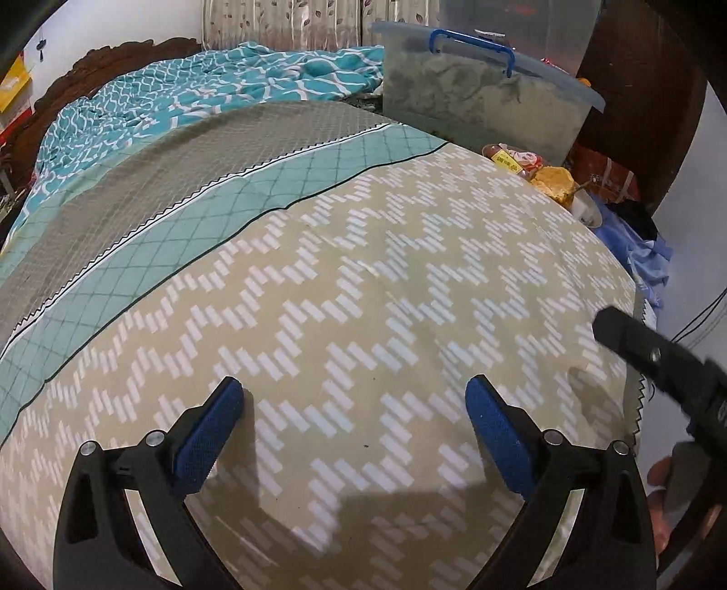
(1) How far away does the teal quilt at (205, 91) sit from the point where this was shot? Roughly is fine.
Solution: Approx. 22 in.
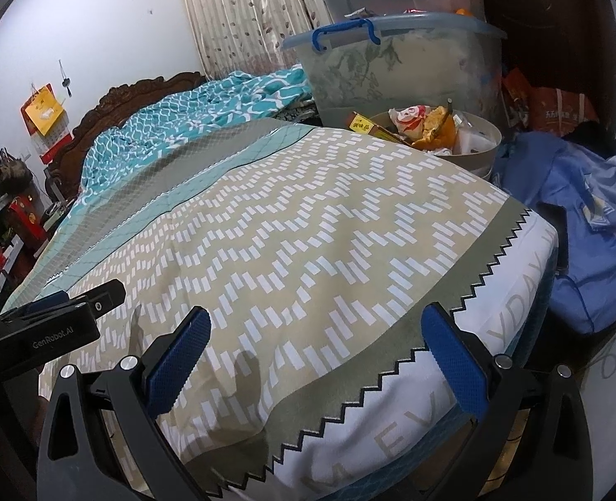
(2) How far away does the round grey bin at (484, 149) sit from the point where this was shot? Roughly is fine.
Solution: Approx. 10 in.
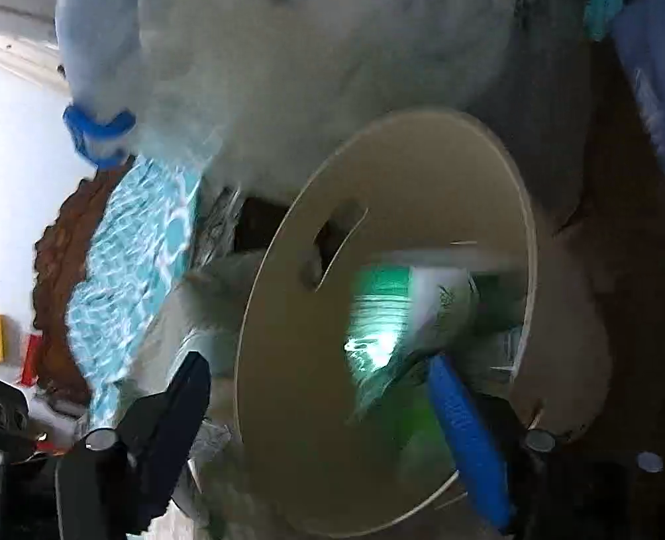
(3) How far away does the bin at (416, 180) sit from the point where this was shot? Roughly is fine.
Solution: Approx. 9 in.
